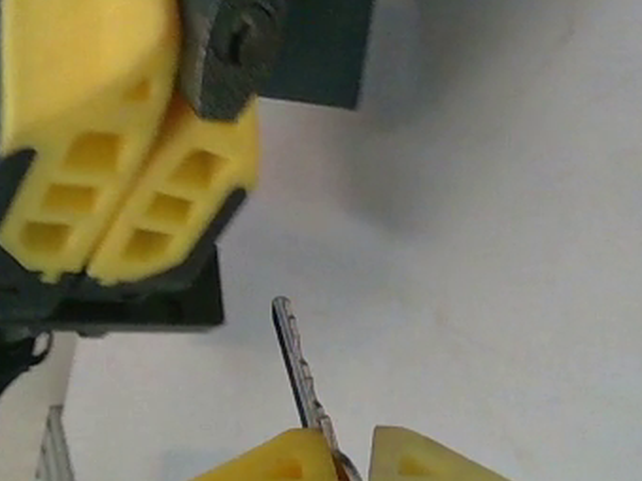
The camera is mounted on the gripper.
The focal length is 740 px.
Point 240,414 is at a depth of 31.4 cm.
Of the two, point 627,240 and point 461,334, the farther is point 461,334.
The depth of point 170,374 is 41.4 cm.
